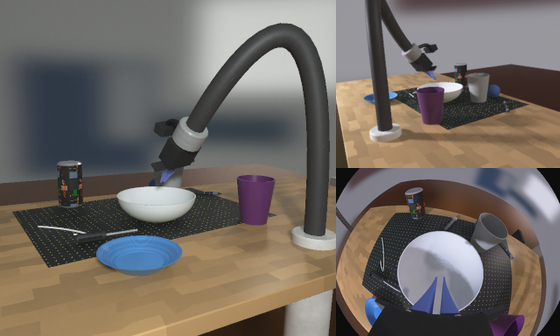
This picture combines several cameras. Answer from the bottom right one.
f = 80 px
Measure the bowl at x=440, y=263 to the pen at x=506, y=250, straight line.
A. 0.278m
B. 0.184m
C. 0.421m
A.
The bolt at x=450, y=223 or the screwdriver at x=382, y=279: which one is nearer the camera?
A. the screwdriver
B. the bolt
A.
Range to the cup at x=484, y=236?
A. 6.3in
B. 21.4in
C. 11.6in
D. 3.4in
A.
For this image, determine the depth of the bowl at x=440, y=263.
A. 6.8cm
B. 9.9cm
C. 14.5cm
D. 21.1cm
D.
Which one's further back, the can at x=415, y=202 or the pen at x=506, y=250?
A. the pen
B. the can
A.
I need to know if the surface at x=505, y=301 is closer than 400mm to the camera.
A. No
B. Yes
B.
